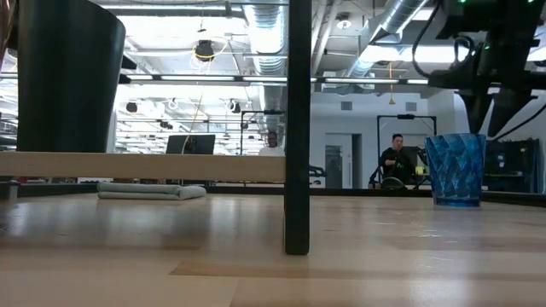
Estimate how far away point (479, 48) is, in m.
0.442
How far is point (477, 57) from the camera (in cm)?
44.4
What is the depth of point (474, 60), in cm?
44.5
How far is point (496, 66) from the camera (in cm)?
40.9
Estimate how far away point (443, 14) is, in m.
0.408
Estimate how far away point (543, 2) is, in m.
0.379
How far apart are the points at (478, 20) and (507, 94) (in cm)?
13.2
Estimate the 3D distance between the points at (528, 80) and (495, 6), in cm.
13.3
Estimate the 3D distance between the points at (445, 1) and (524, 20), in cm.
10.4
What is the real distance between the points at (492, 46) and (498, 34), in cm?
1.6
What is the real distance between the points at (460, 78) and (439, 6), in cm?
12.0
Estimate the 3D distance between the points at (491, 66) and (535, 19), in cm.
7.3
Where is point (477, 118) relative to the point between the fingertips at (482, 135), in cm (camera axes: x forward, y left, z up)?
-2.4, 2.6, 2.4
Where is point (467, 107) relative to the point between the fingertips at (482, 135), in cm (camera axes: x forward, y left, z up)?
-0.6, 2.8, 4.4
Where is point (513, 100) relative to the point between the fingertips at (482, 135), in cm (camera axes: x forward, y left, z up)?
-3.4, -2.1, 5.1
